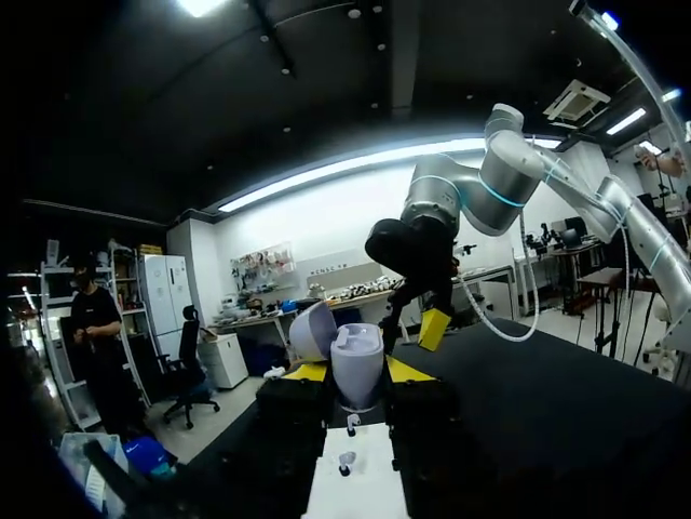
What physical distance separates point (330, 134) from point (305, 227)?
1460 millimetres

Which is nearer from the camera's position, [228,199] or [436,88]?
[436,88]

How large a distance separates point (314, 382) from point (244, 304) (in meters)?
3.668

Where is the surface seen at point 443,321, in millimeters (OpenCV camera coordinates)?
(79, 48, 208)

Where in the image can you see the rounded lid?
(311, 331)

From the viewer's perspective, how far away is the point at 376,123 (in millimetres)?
2801

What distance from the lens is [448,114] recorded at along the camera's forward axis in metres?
2.663

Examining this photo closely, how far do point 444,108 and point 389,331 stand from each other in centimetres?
371.4

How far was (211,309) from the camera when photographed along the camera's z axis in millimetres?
2997

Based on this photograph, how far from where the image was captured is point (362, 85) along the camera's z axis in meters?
2.219

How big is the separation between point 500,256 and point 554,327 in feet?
4.129

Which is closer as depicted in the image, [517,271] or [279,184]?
[517,271]

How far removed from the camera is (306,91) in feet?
6.968

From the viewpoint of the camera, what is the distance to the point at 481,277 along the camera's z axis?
2.089m

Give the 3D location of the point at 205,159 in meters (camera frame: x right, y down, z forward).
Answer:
(-2.479, -1.793, 2.670)

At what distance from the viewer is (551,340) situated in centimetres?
35.1

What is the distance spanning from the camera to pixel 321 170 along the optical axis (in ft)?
9.206

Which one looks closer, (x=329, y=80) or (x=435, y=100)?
(x=329, y=80)
